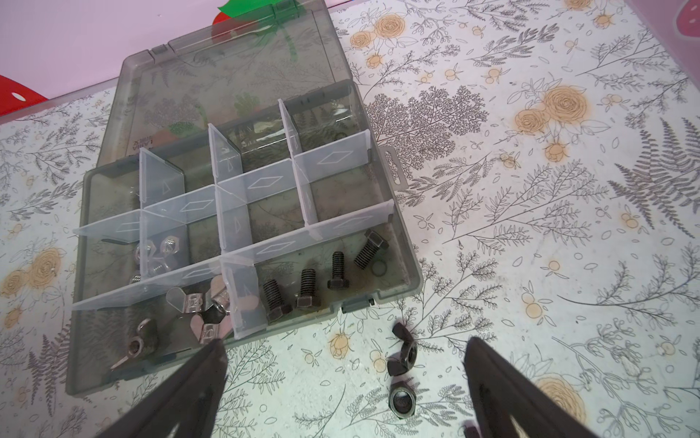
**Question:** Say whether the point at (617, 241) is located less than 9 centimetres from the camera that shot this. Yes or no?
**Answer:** no

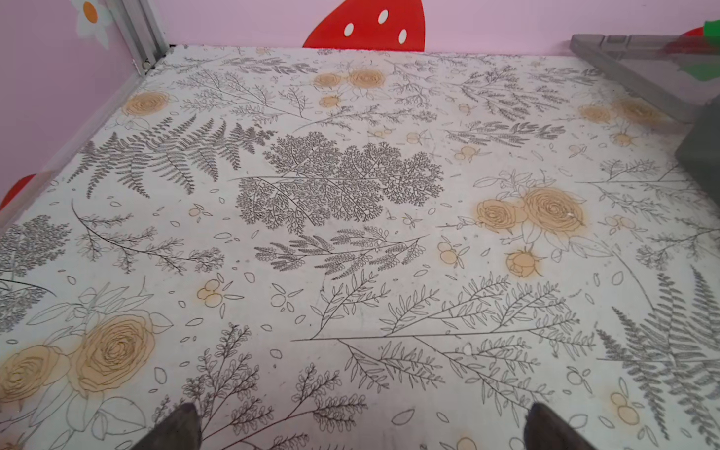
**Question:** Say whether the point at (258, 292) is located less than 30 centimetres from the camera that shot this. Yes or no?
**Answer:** yes

